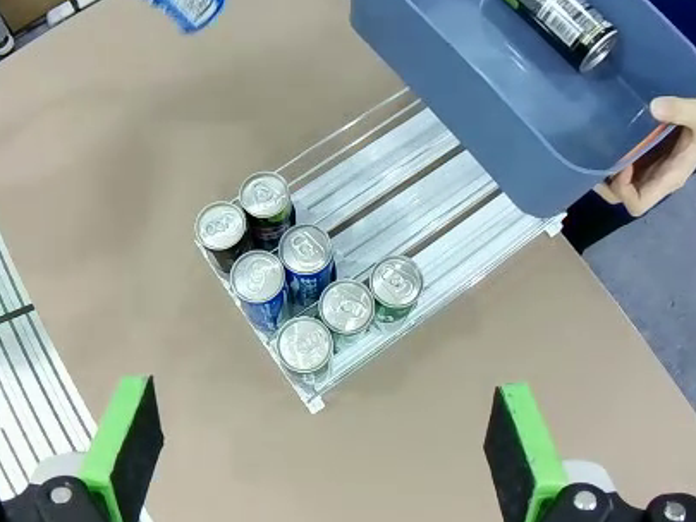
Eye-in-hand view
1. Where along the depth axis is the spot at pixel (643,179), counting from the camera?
48.5 cm
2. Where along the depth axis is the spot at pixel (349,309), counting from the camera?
57.1 cm
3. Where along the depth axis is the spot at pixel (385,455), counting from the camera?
66.6 cm
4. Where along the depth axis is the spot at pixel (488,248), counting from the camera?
74.1 cm
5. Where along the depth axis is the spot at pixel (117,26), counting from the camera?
83.5 cm
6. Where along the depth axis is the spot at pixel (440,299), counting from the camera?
71.9 cm
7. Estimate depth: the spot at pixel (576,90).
53.1 cm
